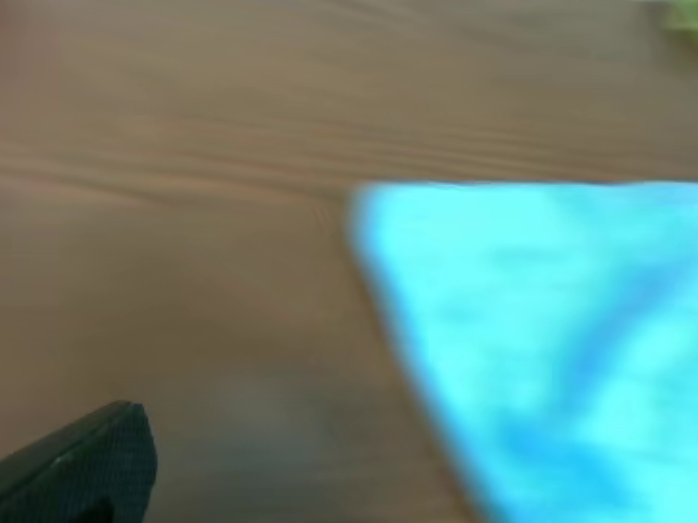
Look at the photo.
Only counting the approach direction, the cloth @ column 597, row 322 is forward of the fingertip plane by twenty-one centimetres.
The side offset from the fingertips to the cloth @ column 597, row 322 works out to nine centimetres to the right.
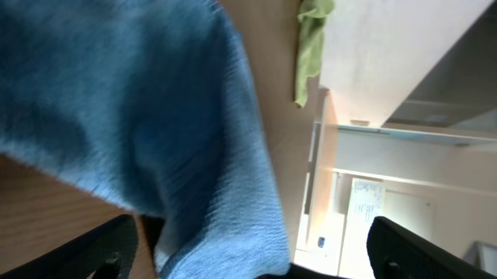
Only counting the approach direction, the cloth @ column 130, row 119 is forward of the fingertip plane by seven centimetres.
The side offset from the fingertips to the cloth @ column 130, row 119 works out to seven centimetres to the left.
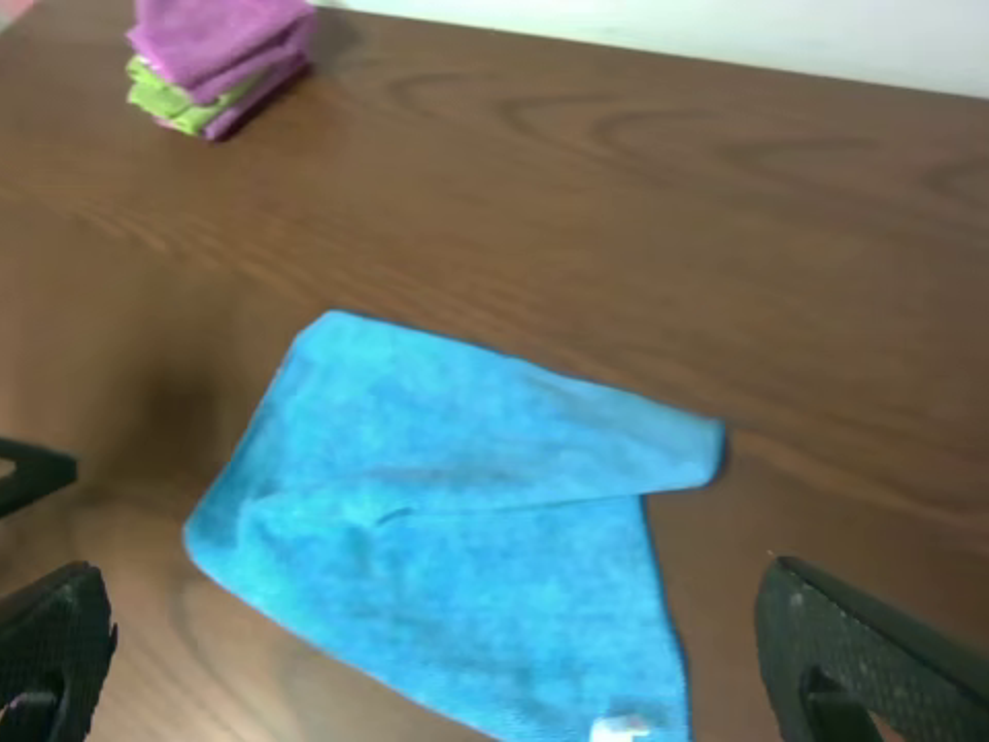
Only counting the approach direction, the cloth @ column 417, row 518 is forward of the fingertip plane by twenty-seven centimetres.
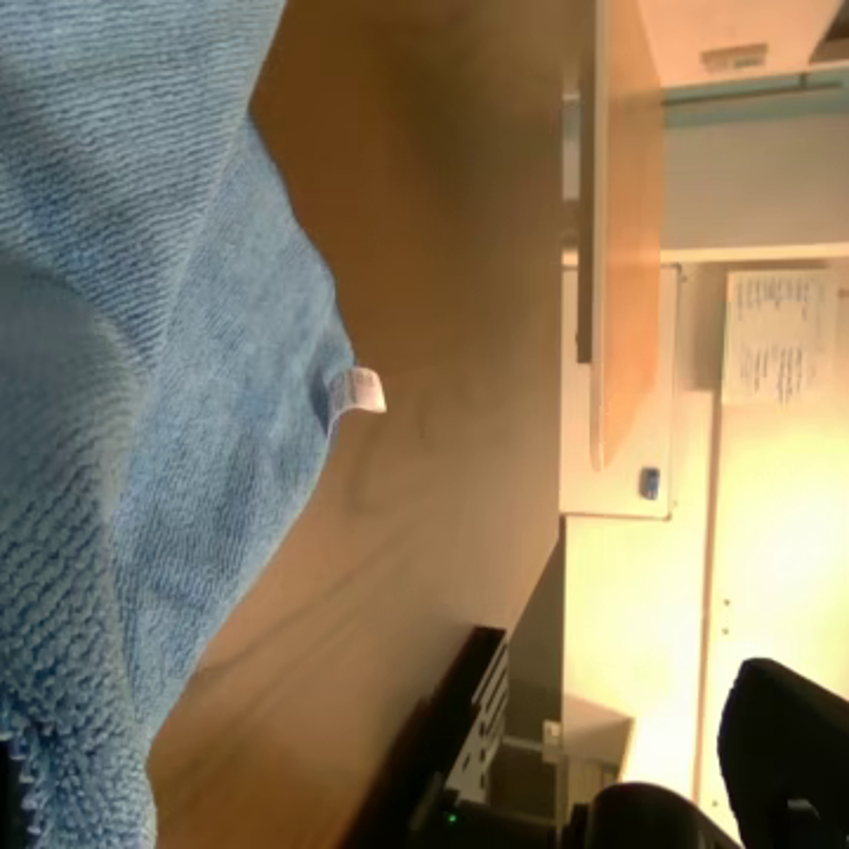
Only counting the approach direction, the small white tag @ column 354, row 392 is forward of the fingertip plane by twenty-three centimetres.
